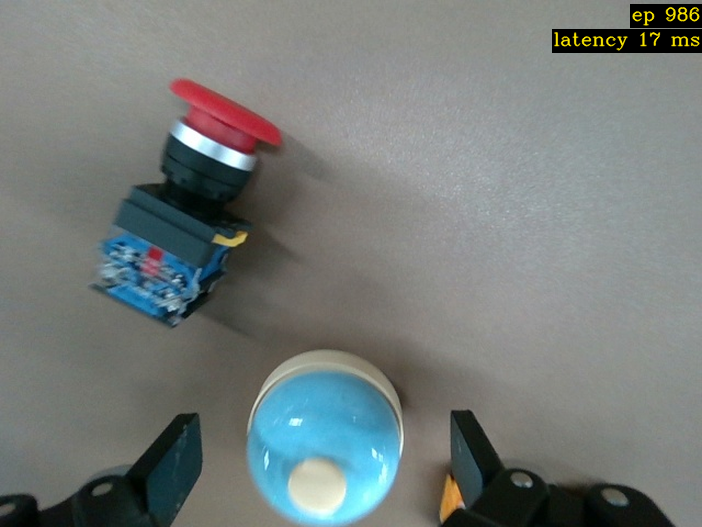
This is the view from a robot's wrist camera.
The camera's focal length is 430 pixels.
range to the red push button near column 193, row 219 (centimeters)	13.8
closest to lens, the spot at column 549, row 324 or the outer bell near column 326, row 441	outer bell near column 326, row 441
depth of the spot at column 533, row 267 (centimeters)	16.7
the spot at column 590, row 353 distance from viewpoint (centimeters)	17.2
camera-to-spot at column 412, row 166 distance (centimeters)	16.1
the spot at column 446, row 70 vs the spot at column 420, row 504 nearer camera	spot at column 446, row 70
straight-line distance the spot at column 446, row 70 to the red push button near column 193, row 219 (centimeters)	10.4
